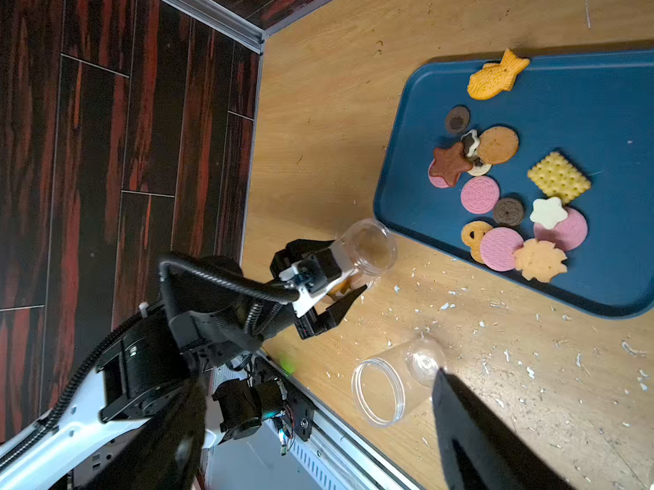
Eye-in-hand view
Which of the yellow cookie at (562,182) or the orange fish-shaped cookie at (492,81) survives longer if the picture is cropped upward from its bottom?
The orange fish-shaped cookie.
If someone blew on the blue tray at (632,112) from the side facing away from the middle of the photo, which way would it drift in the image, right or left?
Left.
